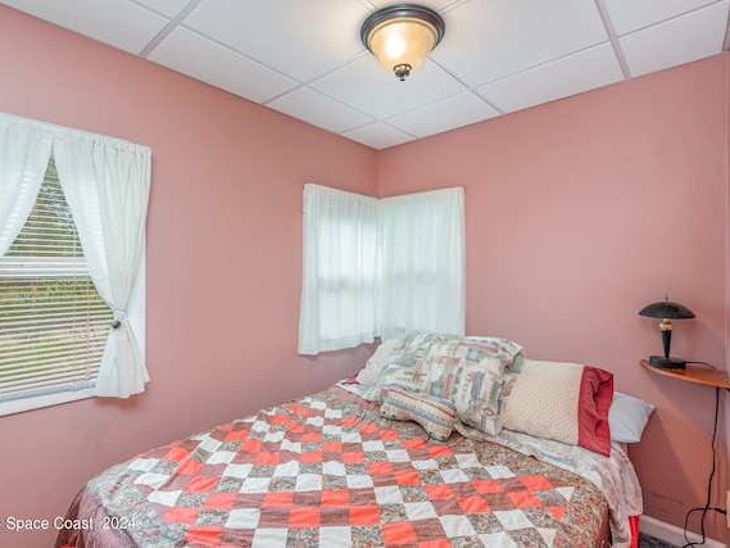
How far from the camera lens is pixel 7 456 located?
165 centimetres

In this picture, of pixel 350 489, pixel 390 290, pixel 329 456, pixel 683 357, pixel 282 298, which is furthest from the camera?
pixel 390 290

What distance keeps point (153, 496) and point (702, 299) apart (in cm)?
267

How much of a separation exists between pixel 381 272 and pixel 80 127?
89.6 inches

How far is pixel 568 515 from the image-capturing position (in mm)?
1256

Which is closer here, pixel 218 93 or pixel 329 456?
pixel 329 456

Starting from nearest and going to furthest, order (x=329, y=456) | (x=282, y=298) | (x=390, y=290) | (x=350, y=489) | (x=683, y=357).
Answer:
(x=350, y=489)
(x=329, y=456)
(x=683, y=357)
(x=282, y=298)
(x=390, y=290)

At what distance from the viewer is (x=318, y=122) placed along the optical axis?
284cm

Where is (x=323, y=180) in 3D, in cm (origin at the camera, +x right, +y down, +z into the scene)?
(-32, -74, 298)

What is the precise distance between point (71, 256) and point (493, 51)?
2337 mm

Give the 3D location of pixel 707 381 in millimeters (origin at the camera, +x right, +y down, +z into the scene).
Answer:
(1587, 499, 1748)

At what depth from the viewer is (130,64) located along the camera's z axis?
78.0 inches

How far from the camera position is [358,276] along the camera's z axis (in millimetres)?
3199

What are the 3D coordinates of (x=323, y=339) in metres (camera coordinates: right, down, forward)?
(-0.32, 0.51, 2.93)

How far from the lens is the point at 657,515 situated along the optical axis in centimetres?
212

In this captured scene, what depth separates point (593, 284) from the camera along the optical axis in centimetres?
232

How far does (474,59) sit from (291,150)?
54.0 inches

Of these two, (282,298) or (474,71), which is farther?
(282,298)

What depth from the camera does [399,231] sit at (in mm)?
3227

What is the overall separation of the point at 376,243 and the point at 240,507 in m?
2.41

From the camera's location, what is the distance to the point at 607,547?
1398 millimetres

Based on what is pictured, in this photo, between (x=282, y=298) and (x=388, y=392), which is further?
(x=282, y=298)

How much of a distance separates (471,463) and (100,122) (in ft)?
7.81
